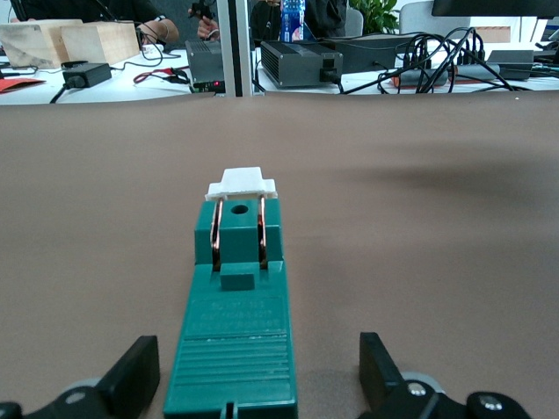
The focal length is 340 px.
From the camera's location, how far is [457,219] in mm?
247

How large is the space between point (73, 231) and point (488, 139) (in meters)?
0.420

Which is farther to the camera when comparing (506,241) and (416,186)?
(416,186)

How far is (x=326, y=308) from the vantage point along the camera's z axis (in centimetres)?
17.7

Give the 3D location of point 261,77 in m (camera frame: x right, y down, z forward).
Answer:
(-0.037, -0.273, 0.708)

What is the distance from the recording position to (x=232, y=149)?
0.366 m

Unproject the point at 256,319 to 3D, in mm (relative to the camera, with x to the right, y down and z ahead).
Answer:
(-9, 44, 134)

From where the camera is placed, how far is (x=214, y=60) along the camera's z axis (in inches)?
24.98

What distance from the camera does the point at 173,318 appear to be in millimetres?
174

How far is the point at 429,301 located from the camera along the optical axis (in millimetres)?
180

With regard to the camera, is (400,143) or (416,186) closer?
(416,186)

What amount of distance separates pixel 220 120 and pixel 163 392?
1.206 ft

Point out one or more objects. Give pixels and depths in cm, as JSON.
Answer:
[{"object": "load switch", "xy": [236, 351], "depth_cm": 12.3}]

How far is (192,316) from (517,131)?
44.0cm

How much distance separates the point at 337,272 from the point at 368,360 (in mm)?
75

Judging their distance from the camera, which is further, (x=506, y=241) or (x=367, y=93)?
(x=367, y=93)

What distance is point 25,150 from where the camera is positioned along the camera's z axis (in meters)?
0.378

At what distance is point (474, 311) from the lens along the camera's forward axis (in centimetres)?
17.4
